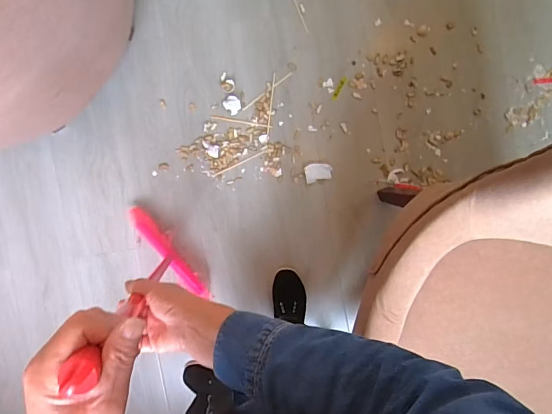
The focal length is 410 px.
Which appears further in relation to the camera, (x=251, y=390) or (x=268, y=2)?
(x=268, y=2)

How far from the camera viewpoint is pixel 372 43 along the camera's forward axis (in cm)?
109.3

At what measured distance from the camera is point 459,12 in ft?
3.402

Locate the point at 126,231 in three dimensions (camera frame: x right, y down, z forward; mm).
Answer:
(-444, 74, 1213)

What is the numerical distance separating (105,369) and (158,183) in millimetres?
989

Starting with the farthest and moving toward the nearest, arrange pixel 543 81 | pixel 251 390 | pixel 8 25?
pixel 543 81 → pixel 8 25 → pixel 251 390

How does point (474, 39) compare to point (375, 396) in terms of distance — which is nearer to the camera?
point (375, 396)

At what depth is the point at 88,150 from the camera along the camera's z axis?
1.167 metres

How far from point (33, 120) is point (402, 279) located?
766 millimetres

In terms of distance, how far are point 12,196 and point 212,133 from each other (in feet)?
1.998

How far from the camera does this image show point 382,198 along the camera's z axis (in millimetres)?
1140

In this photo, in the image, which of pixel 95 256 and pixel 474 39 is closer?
pixel 474 39

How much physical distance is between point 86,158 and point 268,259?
59.3 centimetres

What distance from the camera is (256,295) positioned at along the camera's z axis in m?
1.176

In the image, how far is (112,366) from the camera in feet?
0.830

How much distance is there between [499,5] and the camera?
1.008 metres

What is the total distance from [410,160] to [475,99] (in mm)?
211

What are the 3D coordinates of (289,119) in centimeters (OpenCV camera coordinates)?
(3.6, -23.7, 114.7)

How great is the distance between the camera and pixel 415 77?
1085 millimetres

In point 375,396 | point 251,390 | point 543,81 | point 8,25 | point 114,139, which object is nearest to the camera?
point 375,396

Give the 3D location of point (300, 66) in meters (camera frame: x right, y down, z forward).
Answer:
(0.065, -0.373, 1.123)

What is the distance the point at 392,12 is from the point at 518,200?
0.709 meters

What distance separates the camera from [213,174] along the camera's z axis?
1.181 metres
